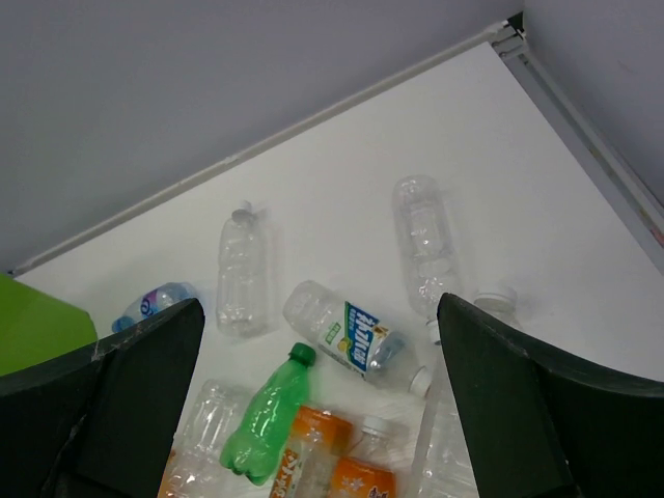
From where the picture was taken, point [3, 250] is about 849 millimetres away.
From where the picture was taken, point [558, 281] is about 447 millimetres away.
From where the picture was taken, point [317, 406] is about 488 millimetres away.
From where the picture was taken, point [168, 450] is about 119 millimetres away.
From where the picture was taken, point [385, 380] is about 426 millimetres away.
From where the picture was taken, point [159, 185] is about 803 millimetres away.
